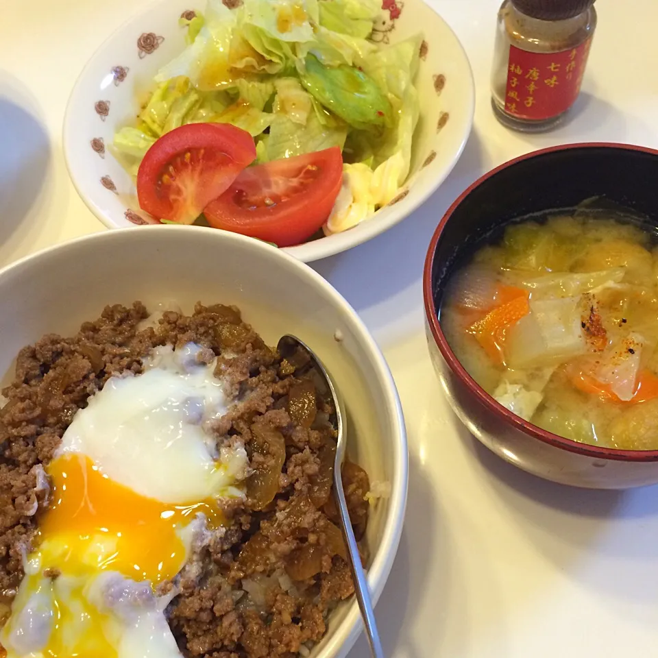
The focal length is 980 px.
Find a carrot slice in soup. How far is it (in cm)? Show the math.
Pixel: (500, 321)
Endpoints: (484, 350), (519, 288)
Apparent size = √((519 - 484)² + (350 - 288)²) = 71 px
Physical size ≈ 2.5 cm
Distance = focal length · physical size / apparent size = 980 · 2.5 / 71 = 34.5 cm
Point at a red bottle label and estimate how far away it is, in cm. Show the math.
Pixel: (544, 81)
Endpoints: (505, 105), (589, 53)
Apparent size = √((589 - 505)² + (105 - 53)²) = 99 px
Physical size ≈ 4.0 cm
Distance = focal length · physical size / apparent size = 980 · 4.0 / 99 = 39.6 cm
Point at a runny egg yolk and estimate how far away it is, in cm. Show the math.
Pixel: (112, 526)
Endpoints: (48, 509), (219, 524)
Apparent size = √((219 - 48)² + (524 - 509)²) = 172 px
Physical size ≈ 5.4 cm
Distance = focal length · physical size / apparent size = 980 · 5.4 / 172 = 30.8 cm
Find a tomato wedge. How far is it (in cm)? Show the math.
Pixel: (280, 199)
Endpoints: (210, 225), (342, 174)
Apparent size = √((342 - 210)² + (225 - 174)²) = 142 px
Physical size ≈ 5.6 cm
Distance = focal length · physical size / apparent size = 980 · 5.6 / 142 = 38.6 cm
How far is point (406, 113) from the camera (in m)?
0.412
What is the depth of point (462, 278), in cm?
34.8
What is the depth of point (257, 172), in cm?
40.4
